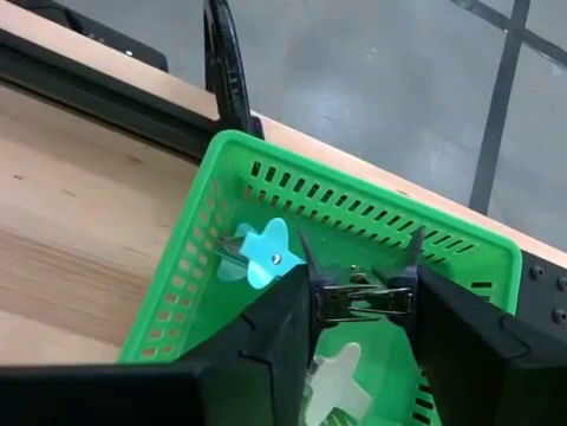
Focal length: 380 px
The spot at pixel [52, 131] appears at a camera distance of 8.3 inches.
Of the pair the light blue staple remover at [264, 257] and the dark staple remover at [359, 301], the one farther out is the light blue staple remover.
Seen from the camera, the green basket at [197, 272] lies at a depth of 7.1 inches.
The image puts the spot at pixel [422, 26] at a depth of 49.2 inches.
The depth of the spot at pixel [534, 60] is 51.3 inches.
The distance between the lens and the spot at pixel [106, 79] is 8.0 inches.
